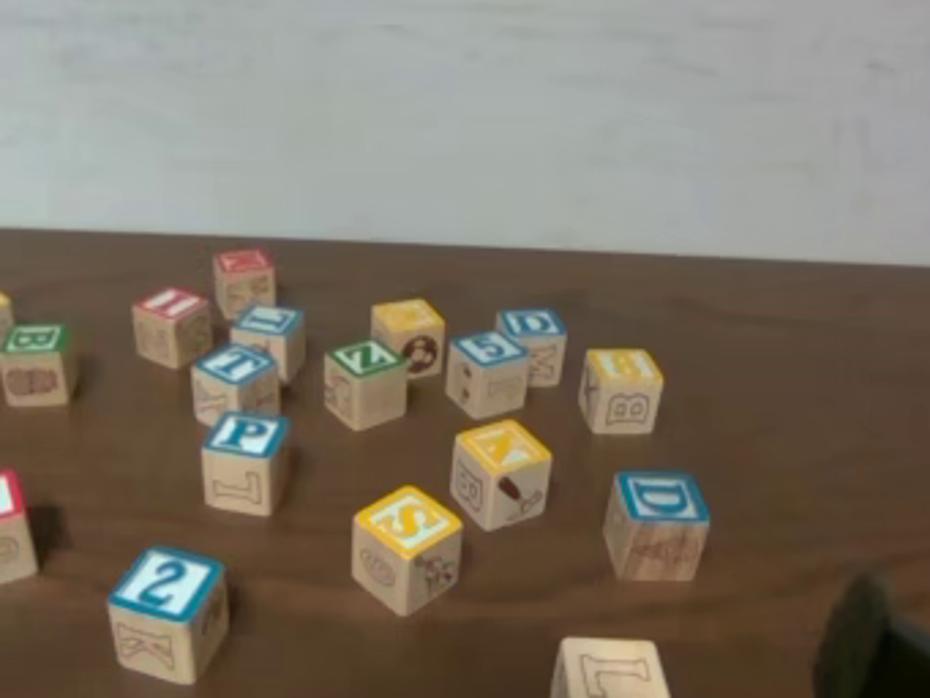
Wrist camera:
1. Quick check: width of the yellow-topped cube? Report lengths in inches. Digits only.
1.7
